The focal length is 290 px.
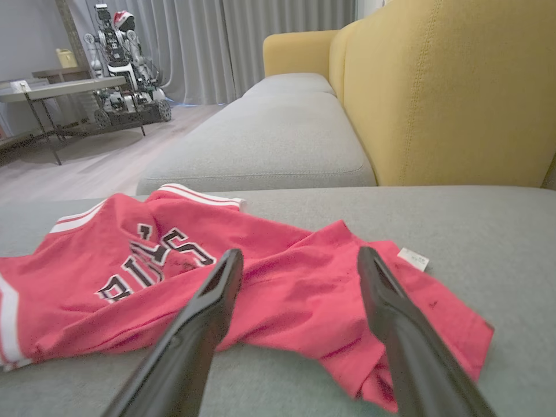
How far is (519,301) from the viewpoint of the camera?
21.0 centimetres

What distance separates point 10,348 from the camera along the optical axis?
19.5 cm

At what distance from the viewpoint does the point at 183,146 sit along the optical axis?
0.766 metres

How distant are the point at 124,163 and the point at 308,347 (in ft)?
6.701

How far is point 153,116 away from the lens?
291.0 centimetres

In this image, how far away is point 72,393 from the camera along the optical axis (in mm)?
184

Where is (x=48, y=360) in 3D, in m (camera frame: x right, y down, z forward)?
(-0.169, 0.112, 0.206)

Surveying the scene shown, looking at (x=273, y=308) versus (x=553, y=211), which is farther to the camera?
(x=553, y=211)

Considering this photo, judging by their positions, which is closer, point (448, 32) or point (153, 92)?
point (448, 32)

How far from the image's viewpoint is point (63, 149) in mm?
2350

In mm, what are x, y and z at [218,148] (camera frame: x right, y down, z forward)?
(-142, -143, 713)

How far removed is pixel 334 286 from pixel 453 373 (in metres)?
0.147

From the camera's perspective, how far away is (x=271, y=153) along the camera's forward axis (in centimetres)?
67.0

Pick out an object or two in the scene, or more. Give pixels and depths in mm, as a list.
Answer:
- low table [63, 90]: 1847 mm
- garment [98, 261]: 275 mm

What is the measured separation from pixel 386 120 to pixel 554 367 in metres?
0.524

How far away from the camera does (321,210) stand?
36.5 cm

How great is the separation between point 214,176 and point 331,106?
2.297ft

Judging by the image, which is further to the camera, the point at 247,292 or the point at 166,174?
the point at 166,174
